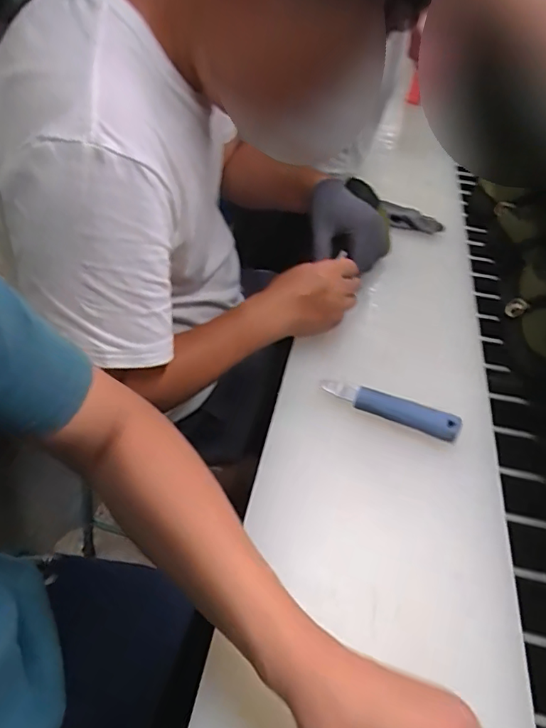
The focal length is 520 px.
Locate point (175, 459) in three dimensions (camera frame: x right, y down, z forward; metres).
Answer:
(-0.076, 0.075, 0.403)

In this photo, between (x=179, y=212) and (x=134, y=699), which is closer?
(x=179, y=212)

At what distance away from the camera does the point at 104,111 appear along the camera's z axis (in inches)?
16.50

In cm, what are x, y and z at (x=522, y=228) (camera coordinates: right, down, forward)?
(42.7, -23.1, 88.4)

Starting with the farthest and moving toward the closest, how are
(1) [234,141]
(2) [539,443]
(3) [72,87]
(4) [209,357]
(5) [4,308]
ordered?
(1) [234,141] > (2) [539,443] > (4) [209,357] > (3) [72,87] > (5) [4,308]

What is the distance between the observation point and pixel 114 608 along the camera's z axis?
0.641 meters

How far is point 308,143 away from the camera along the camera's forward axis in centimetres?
97.0

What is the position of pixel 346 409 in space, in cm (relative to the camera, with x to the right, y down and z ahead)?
(8.2, 5.1, 57.9)

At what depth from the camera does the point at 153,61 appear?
1.571 feet

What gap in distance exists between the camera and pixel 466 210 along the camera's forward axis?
3.626 feet

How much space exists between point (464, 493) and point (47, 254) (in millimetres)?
451

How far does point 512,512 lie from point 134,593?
459 millimetres

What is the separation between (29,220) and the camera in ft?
1.449

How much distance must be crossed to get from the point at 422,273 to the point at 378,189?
0.243 metres

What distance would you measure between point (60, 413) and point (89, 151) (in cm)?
21.5

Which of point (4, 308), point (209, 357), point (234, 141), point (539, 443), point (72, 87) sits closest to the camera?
point (4, 308)

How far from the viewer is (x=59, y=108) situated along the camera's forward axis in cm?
41.4

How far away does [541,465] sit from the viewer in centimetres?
61.4

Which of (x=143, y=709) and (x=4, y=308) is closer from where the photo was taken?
(x=4, y=308)

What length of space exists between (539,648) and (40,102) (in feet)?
2.091

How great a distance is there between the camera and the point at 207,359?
1.843ft

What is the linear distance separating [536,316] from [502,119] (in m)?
0.580

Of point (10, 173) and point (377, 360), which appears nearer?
point (10, 173)
